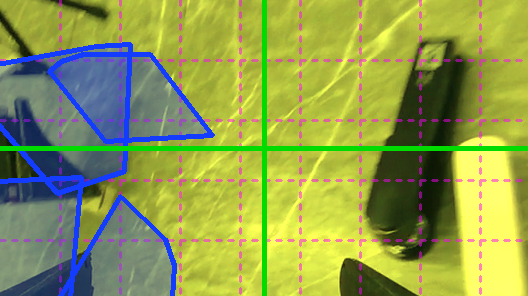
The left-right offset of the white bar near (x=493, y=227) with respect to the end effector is 151 mm to the right.
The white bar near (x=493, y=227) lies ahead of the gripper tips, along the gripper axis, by 67 mm.
